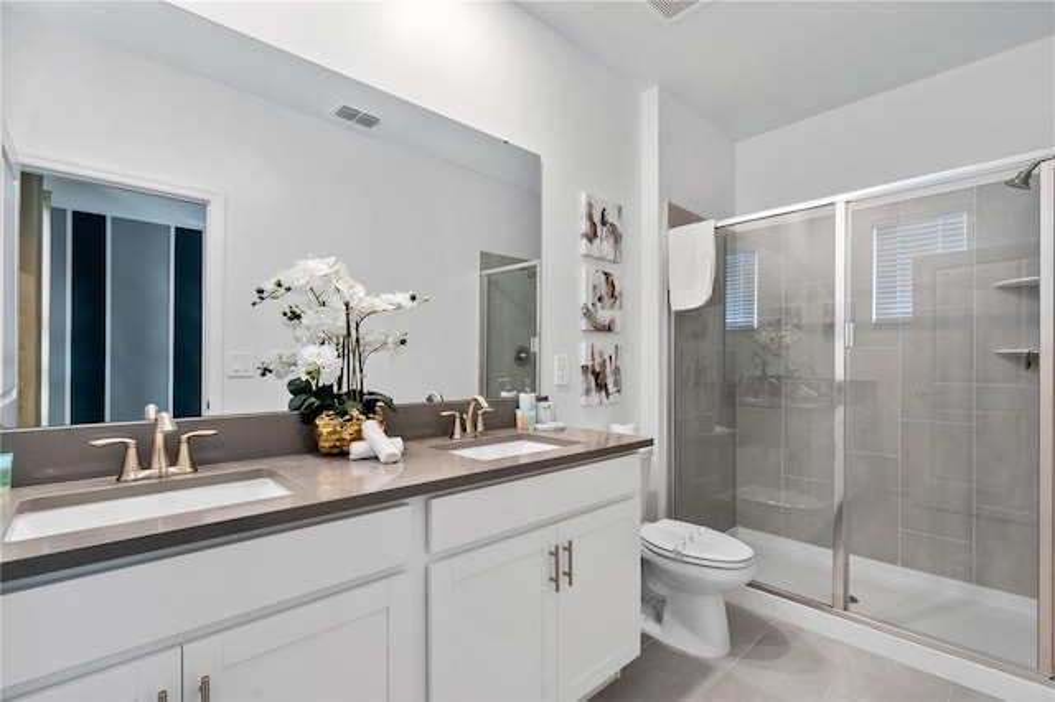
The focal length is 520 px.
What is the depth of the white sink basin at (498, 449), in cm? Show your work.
Endpoints: (450, 452), (559, 445)
Real span ~ 37.3 cm
Span in the image = sqrt((559 - 450)**2 + (452 - 445)**2) = 109 px
Depth = focal length * real span / span in the image = 520 * 37.3 / 109 = 177.9 cm
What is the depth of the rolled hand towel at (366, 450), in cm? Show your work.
Endpoints: (349, 450), (405, 447)
Real span ~ 14.8 cm
Span in the image = sqrt((405 - 349)**2 + (450 - 447)**2) = 56 px
Depth = focal length * real span / span in the image = 520 * 14.8 / 56 = 137.4 cm
